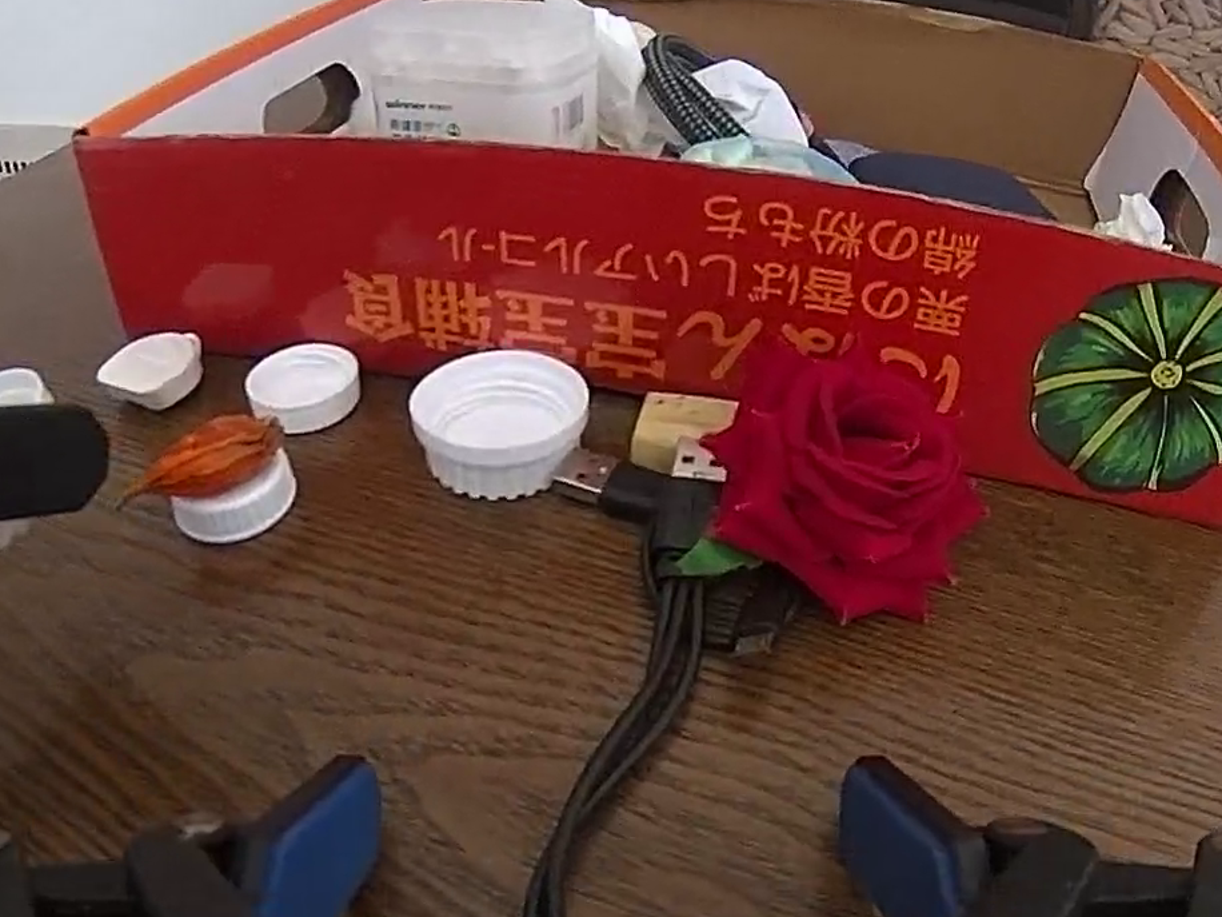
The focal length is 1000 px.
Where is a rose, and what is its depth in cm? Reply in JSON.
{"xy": [849, 489], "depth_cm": 18.4}
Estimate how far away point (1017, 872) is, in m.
0.084
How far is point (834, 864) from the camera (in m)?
0.159
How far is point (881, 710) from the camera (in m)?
0.183
